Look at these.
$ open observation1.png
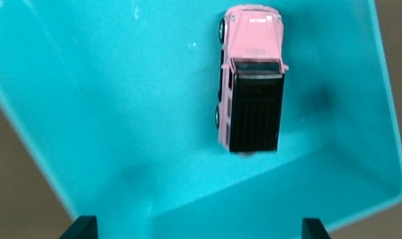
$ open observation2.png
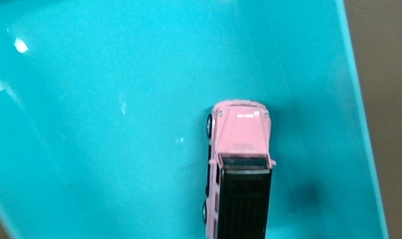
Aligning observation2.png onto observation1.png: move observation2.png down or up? up
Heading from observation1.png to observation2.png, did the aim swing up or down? up
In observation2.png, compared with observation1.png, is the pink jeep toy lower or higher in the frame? lower
